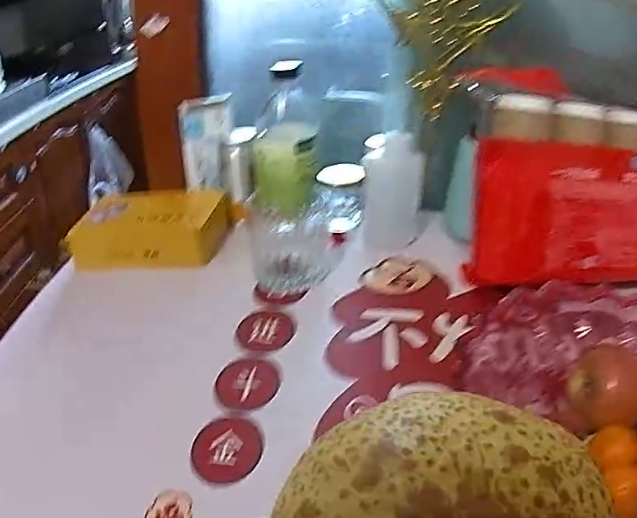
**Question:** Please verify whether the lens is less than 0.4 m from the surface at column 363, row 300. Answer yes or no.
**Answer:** No

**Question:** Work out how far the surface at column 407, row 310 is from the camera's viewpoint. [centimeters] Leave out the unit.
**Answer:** 48.6

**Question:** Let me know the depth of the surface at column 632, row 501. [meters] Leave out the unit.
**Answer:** 0.254

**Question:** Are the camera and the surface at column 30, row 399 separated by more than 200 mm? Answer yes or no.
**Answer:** Yes

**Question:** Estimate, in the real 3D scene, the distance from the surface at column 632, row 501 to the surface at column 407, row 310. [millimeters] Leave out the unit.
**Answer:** 275

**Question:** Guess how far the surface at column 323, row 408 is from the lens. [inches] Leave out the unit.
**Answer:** 15.2

